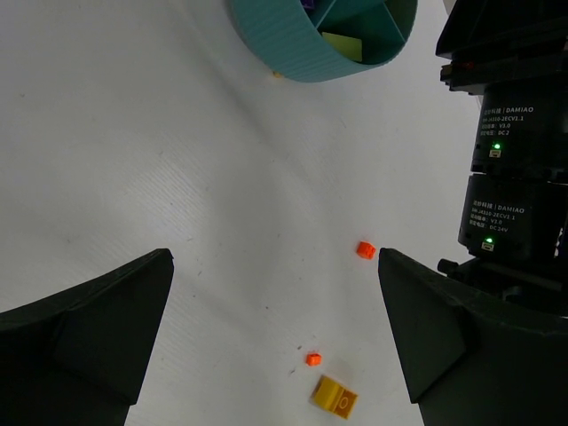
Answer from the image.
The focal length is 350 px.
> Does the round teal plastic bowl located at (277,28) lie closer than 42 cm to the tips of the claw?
yes
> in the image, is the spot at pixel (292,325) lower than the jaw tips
yes
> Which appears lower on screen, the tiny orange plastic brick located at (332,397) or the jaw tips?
the tiny orange plastic brick located at (332,397)
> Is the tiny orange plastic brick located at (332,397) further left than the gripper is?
no
